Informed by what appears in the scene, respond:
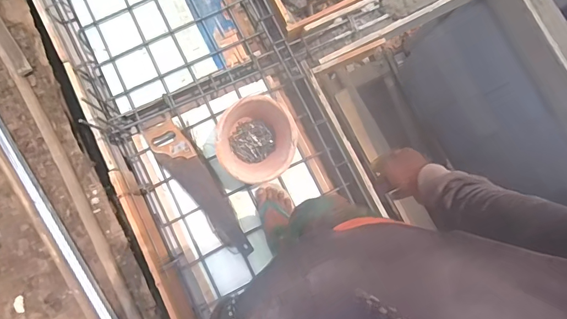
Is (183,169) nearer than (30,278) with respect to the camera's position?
Yes

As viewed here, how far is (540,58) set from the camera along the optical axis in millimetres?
1607

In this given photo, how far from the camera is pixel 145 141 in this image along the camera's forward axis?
4.624ft

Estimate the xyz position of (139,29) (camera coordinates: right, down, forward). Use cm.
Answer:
(-53.5, -48.4, 146.9)

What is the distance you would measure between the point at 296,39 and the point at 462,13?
904mm

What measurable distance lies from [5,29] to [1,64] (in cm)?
16.6

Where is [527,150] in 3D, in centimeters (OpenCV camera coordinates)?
(111.9, -4.8, 193.1)

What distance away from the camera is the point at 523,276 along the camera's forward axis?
0.240 metres

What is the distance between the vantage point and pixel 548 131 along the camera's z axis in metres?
1.777

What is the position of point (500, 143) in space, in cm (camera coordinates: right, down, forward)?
(106.7, -8.4, 206.8)

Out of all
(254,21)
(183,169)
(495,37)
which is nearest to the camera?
(183,169)

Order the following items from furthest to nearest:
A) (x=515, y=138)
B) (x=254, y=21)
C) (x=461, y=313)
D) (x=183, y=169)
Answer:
(x=515, y=138)
(x=254, y=21)
(x=183, y=169)
(x=461, y=313)

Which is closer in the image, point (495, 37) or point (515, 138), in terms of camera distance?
point (495, 37)

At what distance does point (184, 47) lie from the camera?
57.63 inches

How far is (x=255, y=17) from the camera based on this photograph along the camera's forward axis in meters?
1.540

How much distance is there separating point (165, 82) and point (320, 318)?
4.273 ft

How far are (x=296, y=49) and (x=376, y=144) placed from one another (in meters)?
1.401

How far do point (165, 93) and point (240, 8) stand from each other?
456mm

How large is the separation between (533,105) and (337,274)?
1805 mm

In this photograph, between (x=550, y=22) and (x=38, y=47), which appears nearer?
(x=550, y=22)

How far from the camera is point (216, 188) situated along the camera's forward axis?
1.381 metres

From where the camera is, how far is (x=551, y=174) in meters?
1.875

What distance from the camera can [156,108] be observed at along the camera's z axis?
146.7cm
